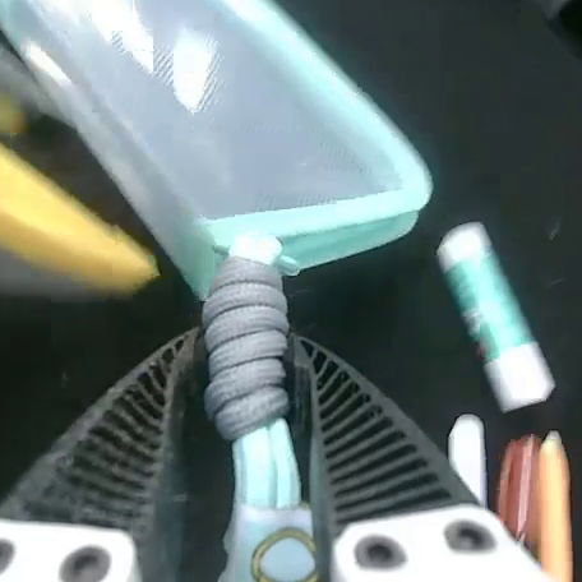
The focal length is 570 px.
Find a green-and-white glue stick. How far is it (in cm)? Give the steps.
Position in the image: (516, 365)
Edges: (457, 228), (531, 404)
Span in pixels = sqrt((531 - 457)**2 + (404 - 228)**2) = 191 px
Actual span ~ 8.3 cm
Depth = focal length * actual span / span in pixels = 570 * 8.3 / 191 = 24.8 cm
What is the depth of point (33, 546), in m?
0.070
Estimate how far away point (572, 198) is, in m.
0.302
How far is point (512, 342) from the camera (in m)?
0.238
